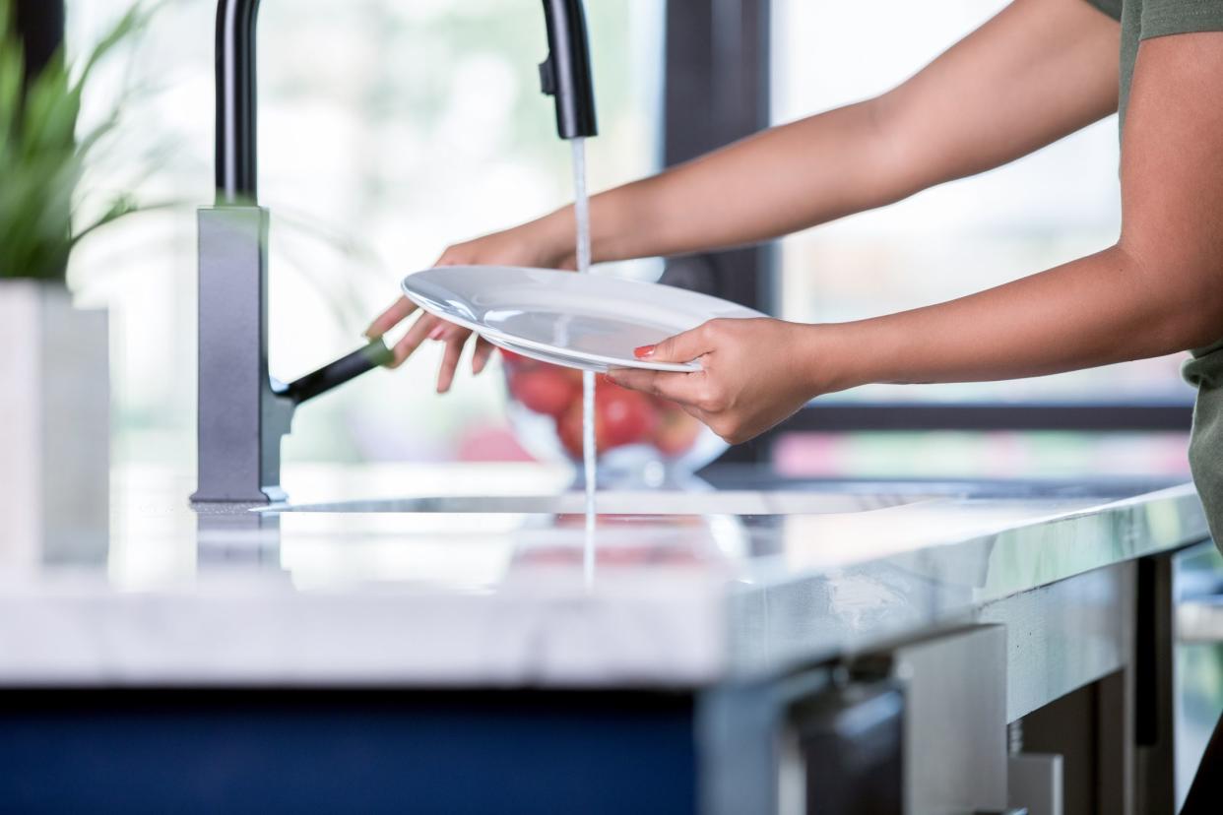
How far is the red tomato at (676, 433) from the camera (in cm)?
302.6
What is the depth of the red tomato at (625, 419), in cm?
302.2
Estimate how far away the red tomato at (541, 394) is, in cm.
304.1
